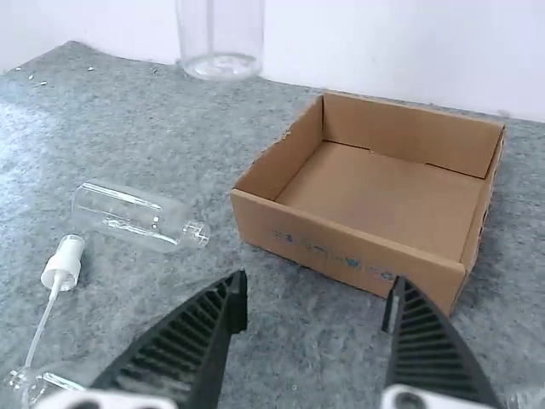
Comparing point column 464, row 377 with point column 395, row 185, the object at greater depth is point column 395, row 185.
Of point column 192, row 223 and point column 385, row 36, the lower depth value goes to point column 192, row 223.
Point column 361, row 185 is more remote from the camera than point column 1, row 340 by 0.11 metres.
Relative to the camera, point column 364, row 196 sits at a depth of 0.37 metres.
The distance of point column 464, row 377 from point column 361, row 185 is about 0.31 metres.
